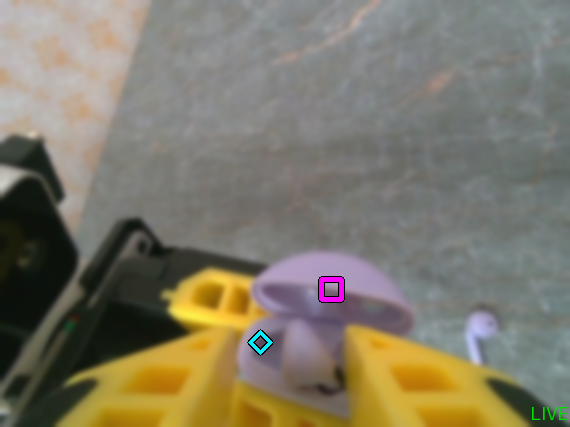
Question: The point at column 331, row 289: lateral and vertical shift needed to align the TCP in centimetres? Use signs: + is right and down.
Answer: [+1.1, -1.2]

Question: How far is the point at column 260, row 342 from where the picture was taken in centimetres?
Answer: 10.3

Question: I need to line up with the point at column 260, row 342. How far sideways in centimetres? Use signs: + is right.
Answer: -0.9

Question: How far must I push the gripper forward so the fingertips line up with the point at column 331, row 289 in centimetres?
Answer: 0.6

